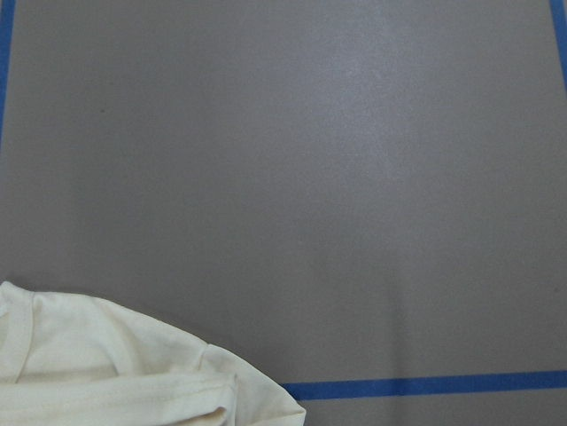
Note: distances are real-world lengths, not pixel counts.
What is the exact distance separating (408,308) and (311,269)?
0.212 ft

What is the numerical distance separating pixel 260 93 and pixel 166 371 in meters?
0.19

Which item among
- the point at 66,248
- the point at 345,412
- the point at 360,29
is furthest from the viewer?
the point at 360,29

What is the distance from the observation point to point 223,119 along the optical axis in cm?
28.1

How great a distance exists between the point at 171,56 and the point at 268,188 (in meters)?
0.12

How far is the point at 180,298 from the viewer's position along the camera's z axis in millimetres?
257

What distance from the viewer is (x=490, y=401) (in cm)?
24.3

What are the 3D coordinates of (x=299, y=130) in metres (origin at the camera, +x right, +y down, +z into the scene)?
(0.010, -0.055, 0.279)

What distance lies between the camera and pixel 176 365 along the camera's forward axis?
248mm

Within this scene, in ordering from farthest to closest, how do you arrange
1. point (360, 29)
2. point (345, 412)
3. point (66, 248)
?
point (360, 29), point (66, 248), point (345, 412)

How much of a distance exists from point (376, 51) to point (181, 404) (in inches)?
10.41

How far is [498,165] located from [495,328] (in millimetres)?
105

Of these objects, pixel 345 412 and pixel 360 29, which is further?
pixel 360 29

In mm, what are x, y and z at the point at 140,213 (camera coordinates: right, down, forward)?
(-94, 1, 268)

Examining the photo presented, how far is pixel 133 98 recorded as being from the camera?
0.28 m

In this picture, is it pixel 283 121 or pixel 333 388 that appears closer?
pixel 333 388

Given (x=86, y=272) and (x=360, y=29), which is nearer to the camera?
(x=86, y=272)

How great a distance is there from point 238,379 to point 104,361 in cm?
8.2

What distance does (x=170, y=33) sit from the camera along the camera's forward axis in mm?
295

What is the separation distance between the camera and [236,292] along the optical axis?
0.845 ft

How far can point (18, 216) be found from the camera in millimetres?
269

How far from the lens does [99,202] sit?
27.0 centimetres

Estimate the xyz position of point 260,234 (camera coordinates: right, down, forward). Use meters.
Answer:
(-0.016, 0.015, 0.265)
